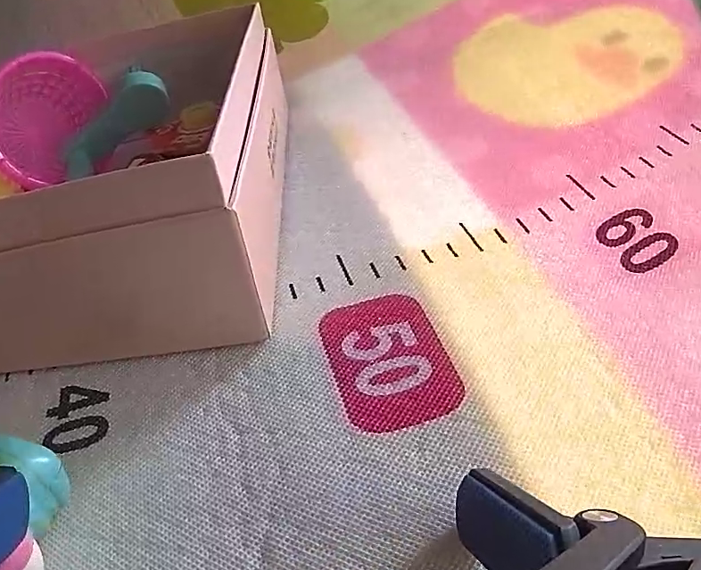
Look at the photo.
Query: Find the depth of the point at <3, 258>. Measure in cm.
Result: 18.8cm
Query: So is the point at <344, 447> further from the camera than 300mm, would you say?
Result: No
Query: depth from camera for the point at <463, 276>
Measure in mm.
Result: 230mm
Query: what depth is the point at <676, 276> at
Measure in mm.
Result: 203mm
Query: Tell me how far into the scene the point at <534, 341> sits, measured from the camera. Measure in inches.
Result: 7.8in
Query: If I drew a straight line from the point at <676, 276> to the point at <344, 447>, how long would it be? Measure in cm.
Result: 12.3cm
